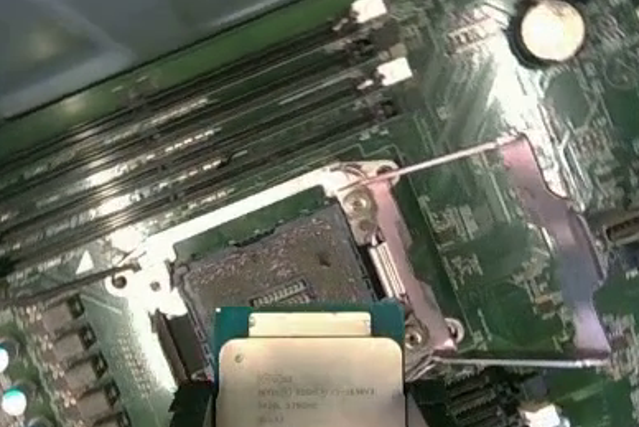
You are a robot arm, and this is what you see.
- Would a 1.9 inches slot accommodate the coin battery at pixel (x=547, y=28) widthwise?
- yep
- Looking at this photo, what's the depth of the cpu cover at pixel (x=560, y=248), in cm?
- 21.2 centimeters
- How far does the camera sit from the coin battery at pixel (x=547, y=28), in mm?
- 207 millimeters
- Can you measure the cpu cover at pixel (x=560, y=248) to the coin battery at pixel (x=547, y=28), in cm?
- 7.1 centimeters
